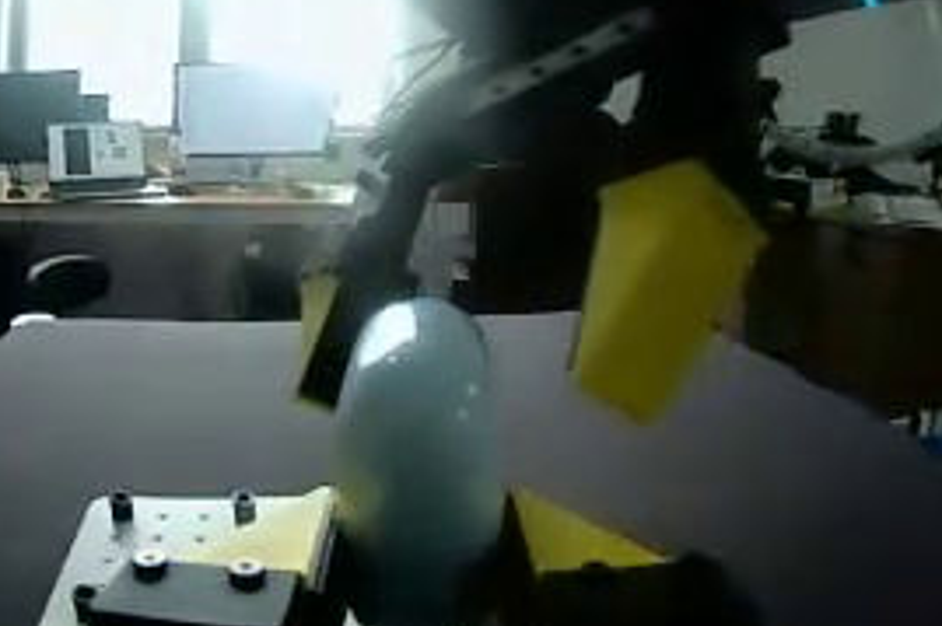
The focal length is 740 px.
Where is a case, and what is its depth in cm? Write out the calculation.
Position in the image: (414, 431)
Endpoints: (333, 483), (493, 464)
Apparent size = √((493 - 333)² + (483 - 464)²) = 161 px
Physical size ≈ 2.4 cm
Depth = focal length × physical size / apparent size = 740 × 2.4 / 161 = 11.0 cm
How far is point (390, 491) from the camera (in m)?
0.10
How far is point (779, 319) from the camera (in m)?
2.00
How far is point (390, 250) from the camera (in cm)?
20.3
